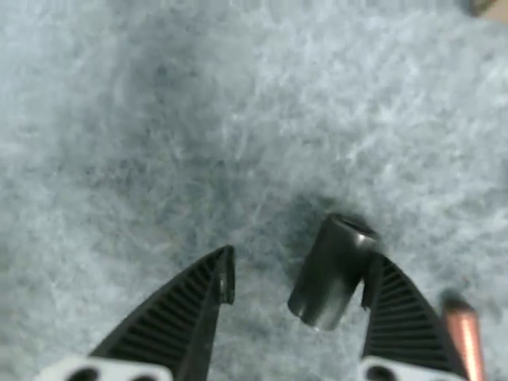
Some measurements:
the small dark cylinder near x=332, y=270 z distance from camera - 10.8 cm
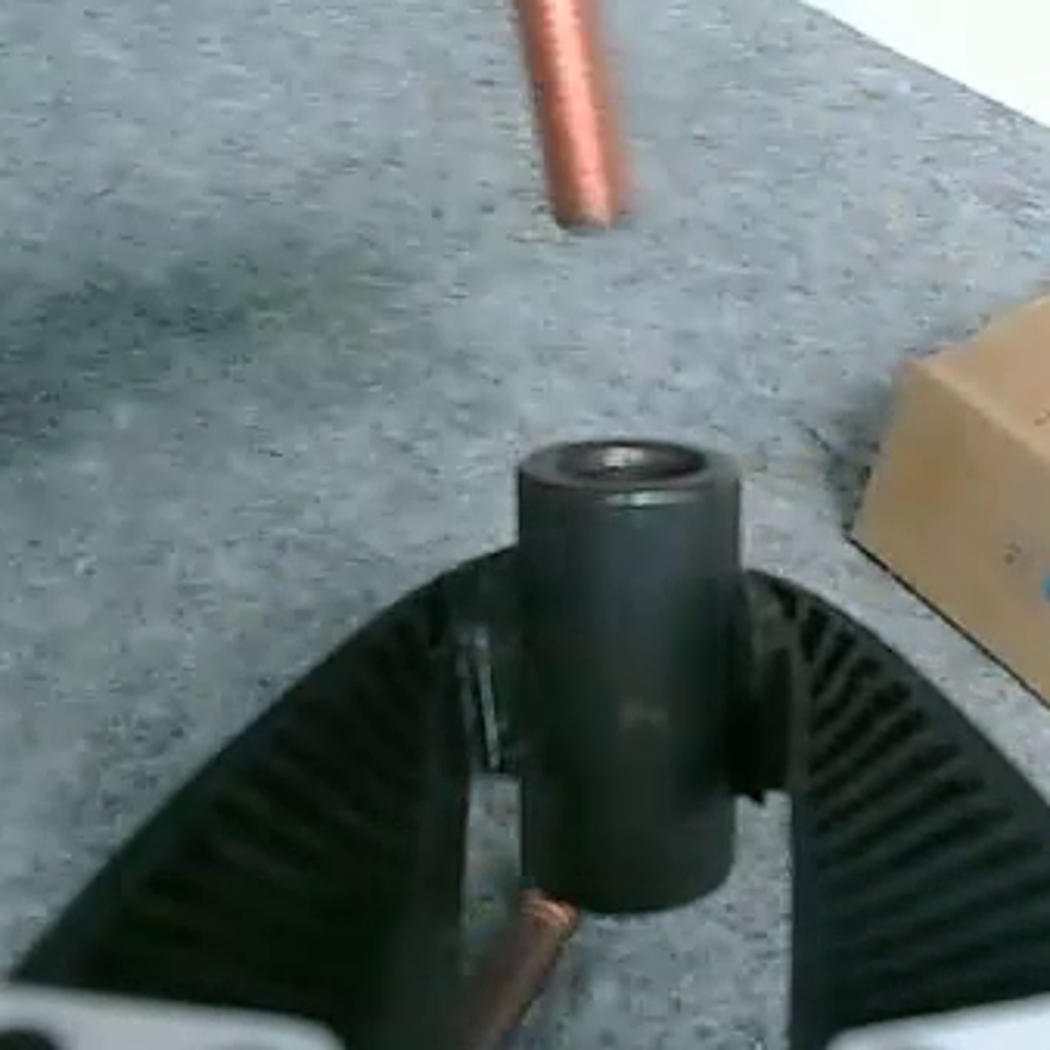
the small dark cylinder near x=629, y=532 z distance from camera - 11.0 cm
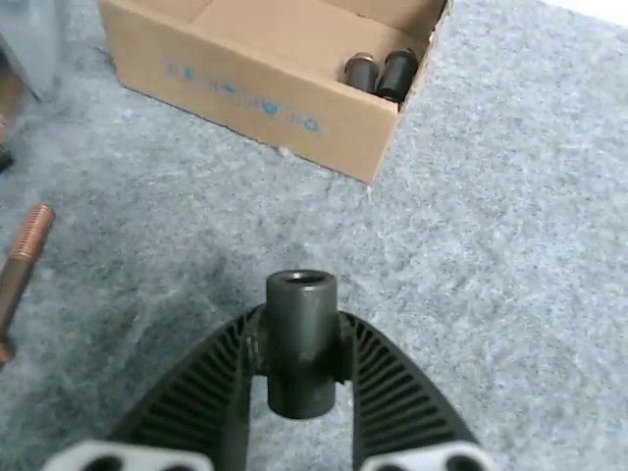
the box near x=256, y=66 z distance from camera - 19.9 cm
